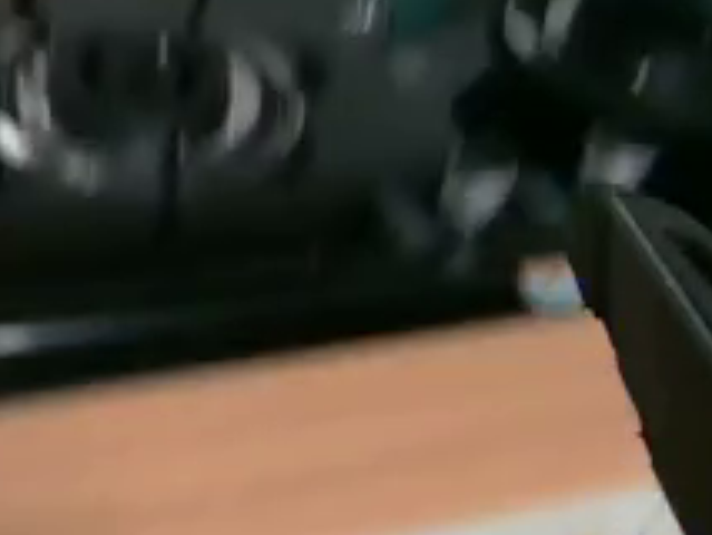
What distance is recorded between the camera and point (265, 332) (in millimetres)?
522

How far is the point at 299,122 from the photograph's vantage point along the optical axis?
64.2 centimetres

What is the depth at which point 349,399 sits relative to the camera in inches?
19.84

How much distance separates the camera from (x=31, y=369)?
47.1 cm

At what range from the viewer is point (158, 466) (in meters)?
0.454

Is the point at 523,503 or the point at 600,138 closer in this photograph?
the point at 523,503

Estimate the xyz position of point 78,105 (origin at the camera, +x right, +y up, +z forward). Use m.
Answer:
(-0.157, 0.093, 0.606)

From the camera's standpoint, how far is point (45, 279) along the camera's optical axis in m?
0.511

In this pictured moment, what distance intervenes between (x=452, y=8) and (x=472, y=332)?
0.309 m

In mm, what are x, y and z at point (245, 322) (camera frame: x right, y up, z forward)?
(-53, -26, 522)

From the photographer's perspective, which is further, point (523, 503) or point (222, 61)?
point (222, 61)

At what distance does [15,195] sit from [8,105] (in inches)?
3.09

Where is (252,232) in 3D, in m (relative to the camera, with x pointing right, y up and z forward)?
(-0.054, 0.018, 0.567)

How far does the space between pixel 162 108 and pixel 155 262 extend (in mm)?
124

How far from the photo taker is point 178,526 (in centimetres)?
43.8

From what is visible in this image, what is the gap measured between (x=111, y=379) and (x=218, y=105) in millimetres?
216

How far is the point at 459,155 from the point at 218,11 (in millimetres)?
188

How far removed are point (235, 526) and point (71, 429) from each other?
80 millimetres

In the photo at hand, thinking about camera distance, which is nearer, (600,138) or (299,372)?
(299,372)

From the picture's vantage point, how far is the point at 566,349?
55.7 cm

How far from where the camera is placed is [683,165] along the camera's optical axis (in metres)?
0.681
